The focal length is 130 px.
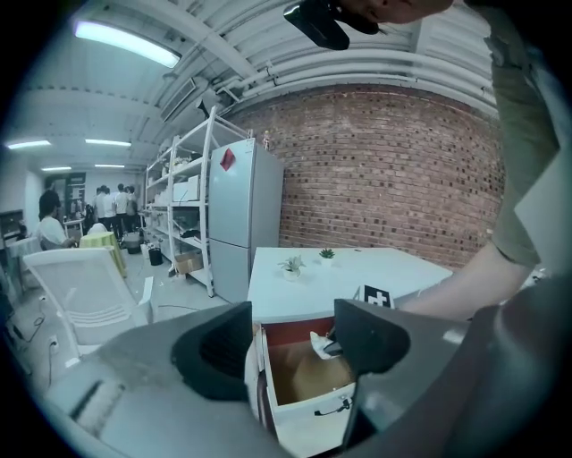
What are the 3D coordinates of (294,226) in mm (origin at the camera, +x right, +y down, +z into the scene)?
(58, -41, 1471)

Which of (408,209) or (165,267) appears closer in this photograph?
(408,209)

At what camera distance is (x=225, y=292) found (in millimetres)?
1214

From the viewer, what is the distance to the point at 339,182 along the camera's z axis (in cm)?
121.4

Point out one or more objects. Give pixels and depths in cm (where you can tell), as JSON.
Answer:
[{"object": "drawer", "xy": [313, 420]}, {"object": "fridge", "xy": [246, 215], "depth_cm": 97.6}]

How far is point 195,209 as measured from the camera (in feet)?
6.46

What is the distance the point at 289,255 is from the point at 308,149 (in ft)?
3.75

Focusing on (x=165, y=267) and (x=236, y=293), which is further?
(x=165, y=267)

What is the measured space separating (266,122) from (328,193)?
1.24 metres

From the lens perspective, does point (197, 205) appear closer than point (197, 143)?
Yes

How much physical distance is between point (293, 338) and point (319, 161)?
1417 mm

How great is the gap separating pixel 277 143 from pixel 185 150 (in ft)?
4.86

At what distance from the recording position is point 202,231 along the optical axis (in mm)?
1168

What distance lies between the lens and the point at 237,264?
1079mm

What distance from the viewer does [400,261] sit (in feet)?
2.40

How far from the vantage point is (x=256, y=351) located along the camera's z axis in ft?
1.08

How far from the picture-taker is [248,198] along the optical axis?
950 mm

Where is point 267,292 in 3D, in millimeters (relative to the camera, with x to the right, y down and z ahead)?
(-69, 199, 404)
